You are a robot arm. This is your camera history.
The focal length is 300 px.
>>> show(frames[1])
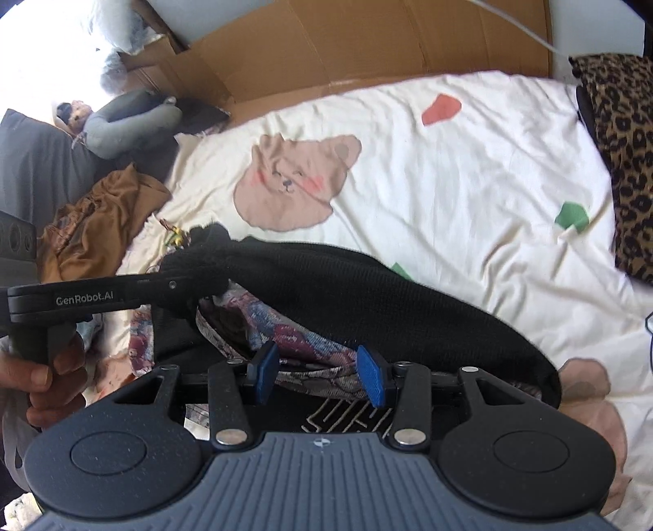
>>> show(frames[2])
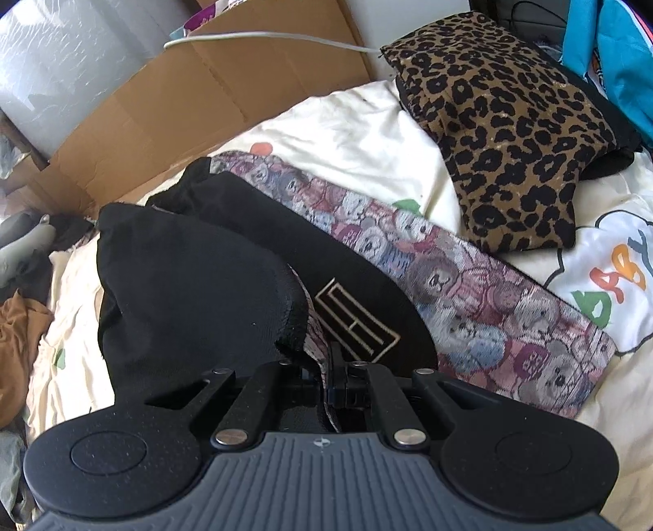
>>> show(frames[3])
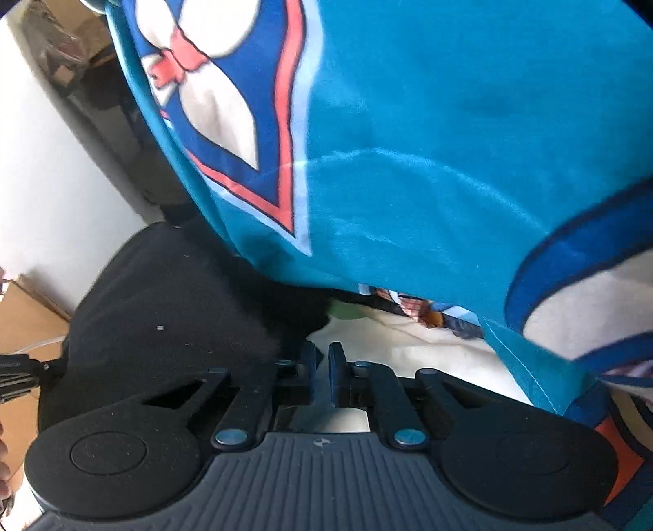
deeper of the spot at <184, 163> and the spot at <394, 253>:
the spot at <184, 163>
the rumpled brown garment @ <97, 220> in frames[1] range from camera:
20 inches
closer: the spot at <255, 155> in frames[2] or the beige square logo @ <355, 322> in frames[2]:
the beige square logo @ <355, 322> in frames[2]
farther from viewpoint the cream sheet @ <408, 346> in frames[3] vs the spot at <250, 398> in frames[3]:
the cream sheet @ <408, 346> in frames[3]
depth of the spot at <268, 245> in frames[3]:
8 inches
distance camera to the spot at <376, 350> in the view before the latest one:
8 inches
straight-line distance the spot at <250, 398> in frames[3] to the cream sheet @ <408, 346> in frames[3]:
7 inches
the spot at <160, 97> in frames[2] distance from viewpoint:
16 inches
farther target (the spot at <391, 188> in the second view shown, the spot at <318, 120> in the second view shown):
the spot at <318, 120> in the second view shown
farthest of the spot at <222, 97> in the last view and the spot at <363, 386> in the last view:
the spot at <222, 97> in the last view
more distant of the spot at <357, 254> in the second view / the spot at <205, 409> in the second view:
the spot at <357, 254> in the second view
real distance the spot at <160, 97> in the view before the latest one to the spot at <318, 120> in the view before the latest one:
12 inches
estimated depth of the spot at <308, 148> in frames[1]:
17 inches
